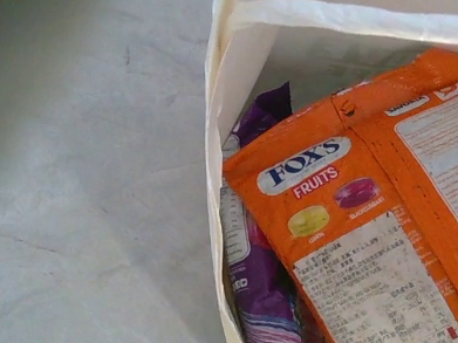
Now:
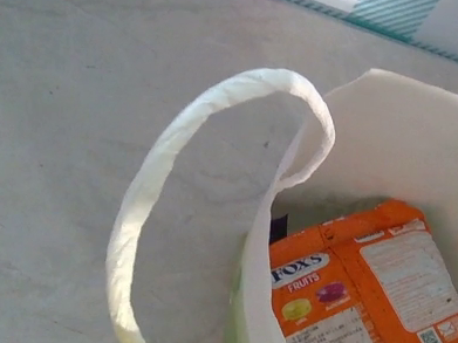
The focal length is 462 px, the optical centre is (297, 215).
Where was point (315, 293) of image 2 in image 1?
[333, 196]
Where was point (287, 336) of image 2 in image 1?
[298, 260]
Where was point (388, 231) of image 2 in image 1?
[434, 94]
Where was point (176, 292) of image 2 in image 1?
[164, 193]
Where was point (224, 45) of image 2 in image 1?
out of view
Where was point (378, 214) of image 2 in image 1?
[423, 71]
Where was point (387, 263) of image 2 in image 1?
[436, 144]
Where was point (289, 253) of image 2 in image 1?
[292, 142]
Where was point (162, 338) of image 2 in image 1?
[153, 251]
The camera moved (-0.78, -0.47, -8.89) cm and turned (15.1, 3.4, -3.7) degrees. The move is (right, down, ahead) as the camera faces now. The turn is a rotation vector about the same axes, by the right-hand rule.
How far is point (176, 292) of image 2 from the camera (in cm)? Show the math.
In image 1: (164, 193)
Lens distortion: small
Corrected for the turn = (164, 193) rotated by (-15.1, -3.4, 3.7) degrees = (128, 307)
Shift in x = 128 − 176 = -48 px
Pixels from centre = 128 − 297 = -169 px
Depth = (focal length × move right − pixels from centre × move ahead) ÷ shift = (462 × (-0.78) − (-169) × (-8.89)) ÷ (-48) = (-360.36 − 1502.41) ÷ (-48) = -1862.77 ÷ (-48) = 38.8 cm
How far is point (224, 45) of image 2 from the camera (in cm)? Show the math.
In image 1: out of view, so can't triangulate
Depth ≈ 49.2 cm
